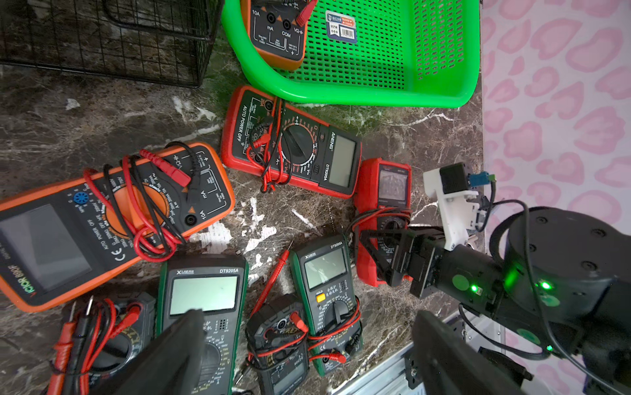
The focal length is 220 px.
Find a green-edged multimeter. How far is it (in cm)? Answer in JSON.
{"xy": [320, 262], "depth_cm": 29.8}
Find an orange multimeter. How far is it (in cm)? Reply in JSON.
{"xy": [66, 244], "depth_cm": 17.0}
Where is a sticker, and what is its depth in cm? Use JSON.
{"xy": [340, 23], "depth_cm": 32.3}
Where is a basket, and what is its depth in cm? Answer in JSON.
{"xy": [410, 63], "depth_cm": 39.2}
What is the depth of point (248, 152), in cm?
22.8
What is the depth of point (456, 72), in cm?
34.7
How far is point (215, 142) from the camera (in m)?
0.26
